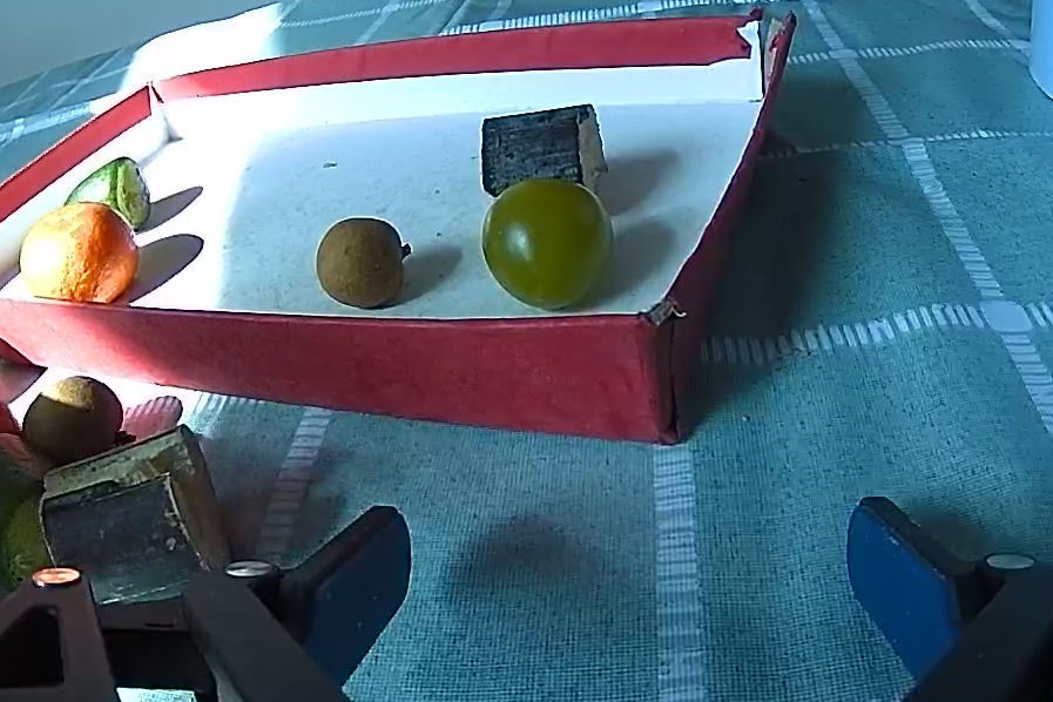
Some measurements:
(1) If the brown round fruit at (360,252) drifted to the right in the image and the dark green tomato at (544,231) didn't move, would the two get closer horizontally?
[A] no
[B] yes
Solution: [B]
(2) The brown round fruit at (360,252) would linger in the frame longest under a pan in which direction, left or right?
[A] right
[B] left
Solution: [B]
